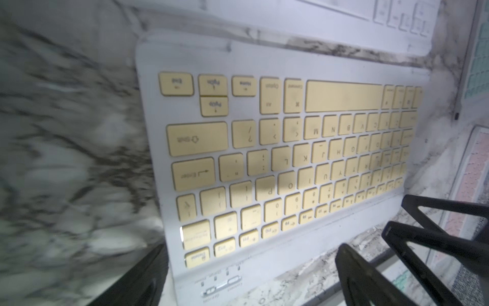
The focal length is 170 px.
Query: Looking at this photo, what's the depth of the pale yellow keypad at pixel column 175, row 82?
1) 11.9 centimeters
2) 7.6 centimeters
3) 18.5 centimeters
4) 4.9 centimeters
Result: 2
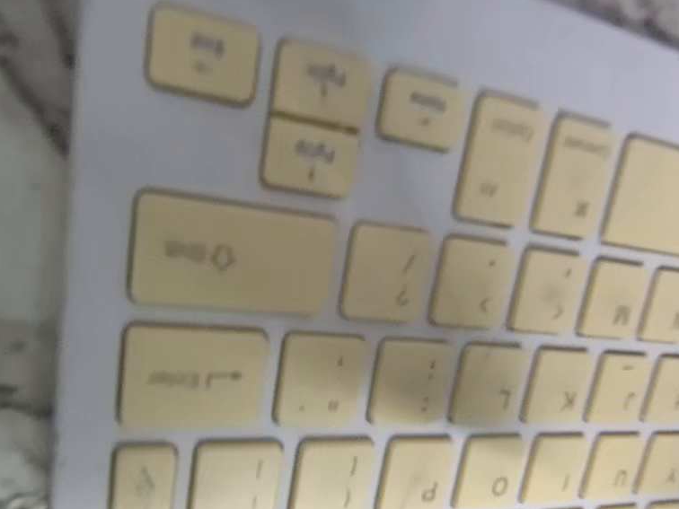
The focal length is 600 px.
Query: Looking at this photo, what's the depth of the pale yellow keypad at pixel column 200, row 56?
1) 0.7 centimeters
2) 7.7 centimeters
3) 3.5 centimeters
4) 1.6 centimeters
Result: 2
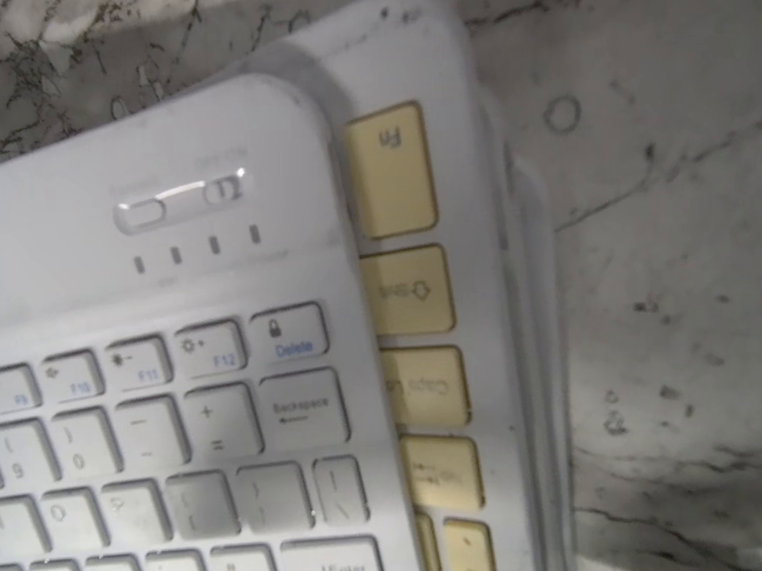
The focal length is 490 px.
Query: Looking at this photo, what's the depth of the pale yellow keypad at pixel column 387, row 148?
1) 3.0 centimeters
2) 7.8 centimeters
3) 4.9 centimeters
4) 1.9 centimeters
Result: 2
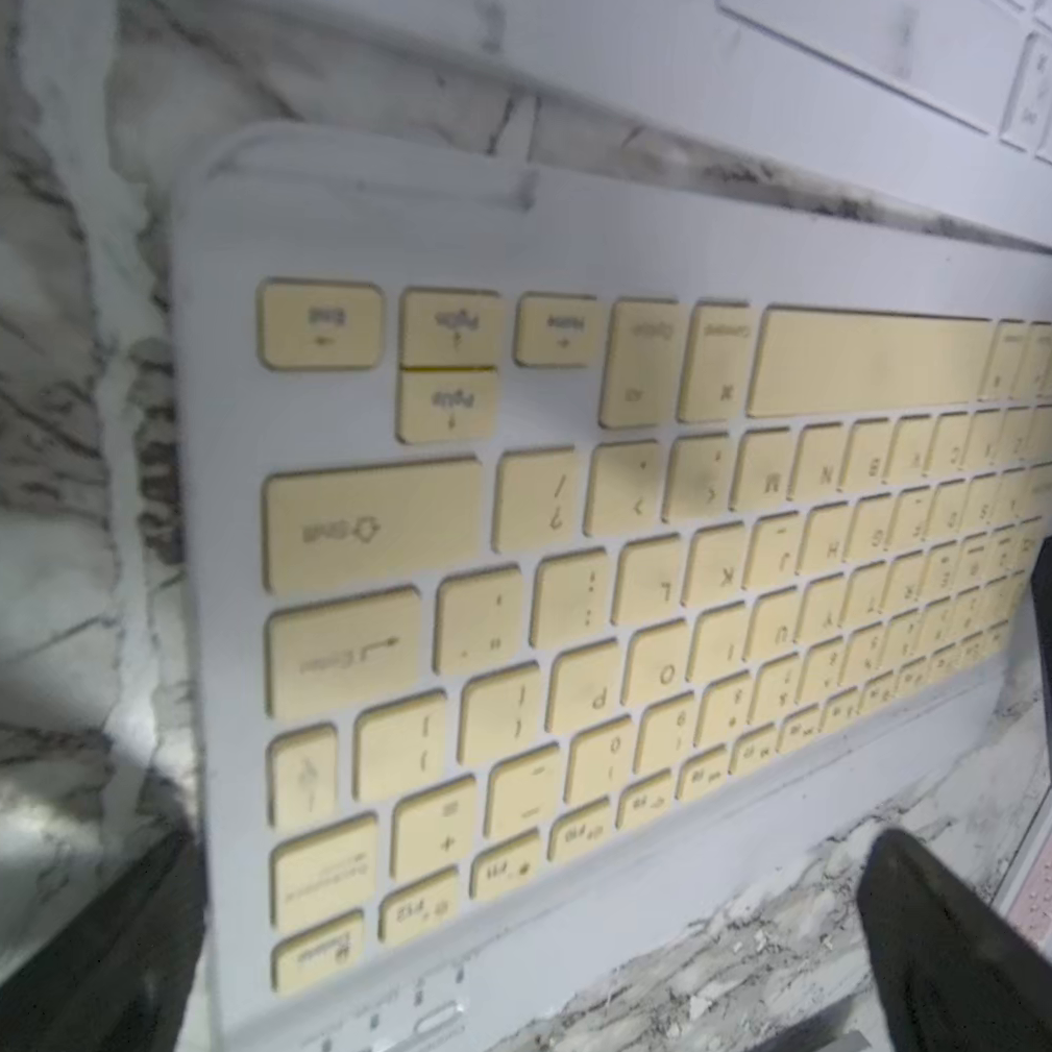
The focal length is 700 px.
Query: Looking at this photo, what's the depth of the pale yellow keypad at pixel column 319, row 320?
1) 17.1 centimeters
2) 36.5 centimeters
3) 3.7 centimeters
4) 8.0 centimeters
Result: 4
